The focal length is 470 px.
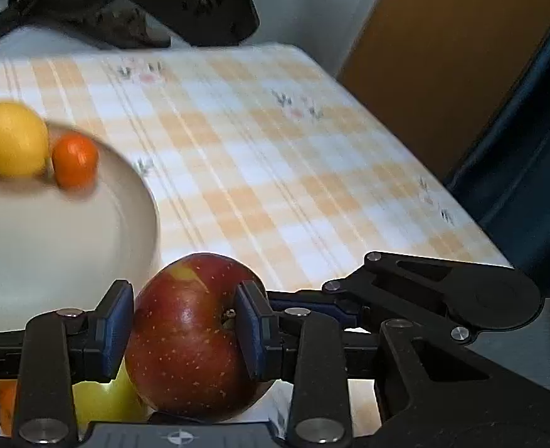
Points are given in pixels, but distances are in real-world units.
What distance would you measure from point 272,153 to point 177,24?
0.947 m

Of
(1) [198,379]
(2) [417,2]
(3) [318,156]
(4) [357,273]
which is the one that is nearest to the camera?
(1) [198,379]

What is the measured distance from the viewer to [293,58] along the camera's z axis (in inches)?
24.85

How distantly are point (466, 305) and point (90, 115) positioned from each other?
0.352 m

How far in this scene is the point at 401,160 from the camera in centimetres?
54.6

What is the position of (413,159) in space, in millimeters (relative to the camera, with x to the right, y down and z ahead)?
(175, -76, 564)

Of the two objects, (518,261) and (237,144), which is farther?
(518,261)

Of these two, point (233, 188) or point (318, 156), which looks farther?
point (318, 156)

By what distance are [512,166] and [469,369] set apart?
909 millimetres

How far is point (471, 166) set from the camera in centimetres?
92.6

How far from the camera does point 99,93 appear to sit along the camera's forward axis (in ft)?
1.374

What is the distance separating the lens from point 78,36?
4.330 ft

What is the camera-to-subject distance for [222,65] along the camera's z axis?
21.40 inches

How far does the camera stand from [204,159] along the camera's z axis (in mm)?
412

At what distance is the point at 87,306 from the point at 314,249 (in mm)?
194

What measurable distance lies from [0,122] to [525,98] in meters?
0.866

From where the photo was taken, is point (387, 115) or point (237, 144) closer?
point (237, 144)

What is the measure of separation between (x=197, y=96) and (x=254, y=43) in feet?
3.549

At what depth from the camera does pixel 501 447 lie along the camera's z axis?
0.192 ft

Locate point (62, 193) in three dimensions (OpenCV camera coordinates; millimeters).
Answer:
(-156, -21, 319)

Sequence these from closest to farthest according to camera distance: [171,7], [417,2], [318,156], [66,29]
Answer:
[318,156]
[417,2]
[171,7]
[66,29]

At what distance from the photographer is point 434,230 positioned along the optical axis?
47.9 cm

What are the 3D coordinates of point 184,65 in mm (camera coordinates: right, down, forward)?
(-101, -183, 513)
